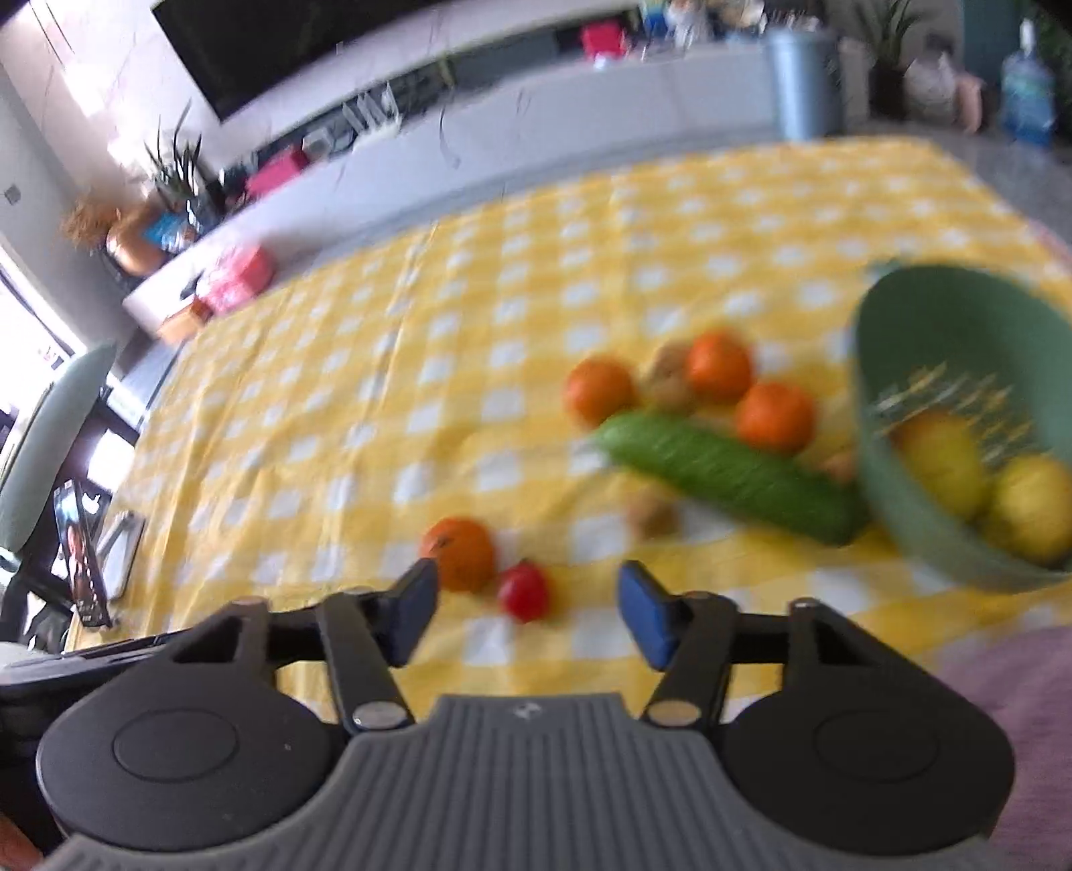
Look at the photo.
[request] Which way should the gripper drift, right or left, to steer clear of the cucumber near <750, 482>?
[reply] left
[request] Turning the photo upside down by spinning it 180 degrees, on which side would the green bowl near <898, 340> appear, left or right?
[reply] left
